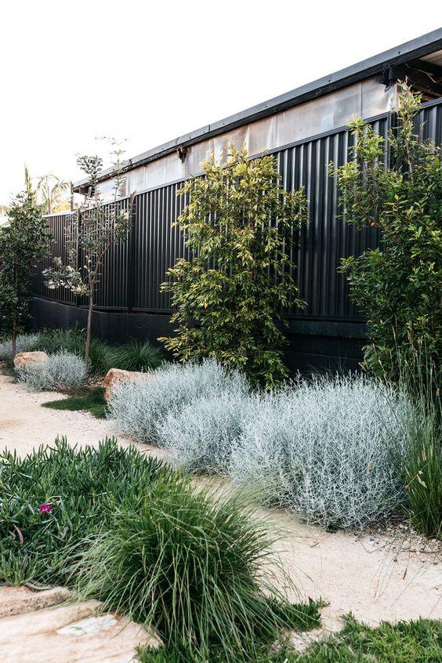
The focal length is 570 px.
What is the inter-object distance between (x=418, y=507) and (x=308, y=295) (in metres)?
3.58

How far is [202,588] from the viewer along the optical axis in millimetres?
2137

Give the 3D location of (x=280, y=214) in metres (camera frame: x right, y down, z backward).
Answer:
(0.66, -1.30, -6.36)

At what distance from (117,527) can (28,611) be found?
0.48 meters

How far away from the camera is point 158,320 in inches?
362

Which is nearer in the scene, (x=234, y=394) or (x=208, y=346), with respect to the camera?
(x=234, y=394)

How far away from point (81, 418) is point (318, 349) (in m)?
2.74

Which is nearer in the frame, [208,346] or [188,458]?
[188,458]

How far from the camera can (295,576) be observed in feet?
8.73

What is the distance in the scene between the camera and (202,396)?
5.15m

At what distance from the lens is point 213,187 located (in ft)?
21.5

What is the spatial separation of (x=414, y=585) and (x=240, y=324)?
393 cm

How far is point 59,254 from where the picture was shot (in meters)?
13.9

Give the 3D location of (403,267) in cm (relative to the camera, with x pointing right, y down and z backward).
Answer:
(142, -49, -443)

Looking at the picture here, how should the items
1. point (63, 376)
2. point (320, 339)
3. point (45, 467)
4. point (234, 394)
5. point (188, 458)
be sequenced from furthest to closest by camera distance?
point (63, 376)
point (320, 339)
point (234, 394)
point (188, 458)
point (45, 467)

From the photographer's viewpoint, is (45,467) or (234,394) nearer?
(45,467)

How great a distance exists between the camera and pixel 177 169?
9820mm

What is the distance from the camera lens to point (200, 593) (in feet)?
6.98

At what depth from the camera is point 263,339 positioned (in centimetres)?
660

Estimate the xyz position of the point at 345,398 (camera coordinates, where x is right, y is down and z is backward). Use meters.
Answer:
(0.90, 0.49, -4.16)

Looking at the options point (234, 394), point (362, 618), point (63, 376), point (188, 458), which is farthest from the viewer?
point (63, 376)

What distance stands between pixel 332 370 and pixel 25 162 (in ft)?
52.6

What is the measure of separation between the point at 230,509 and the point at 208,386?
331cm
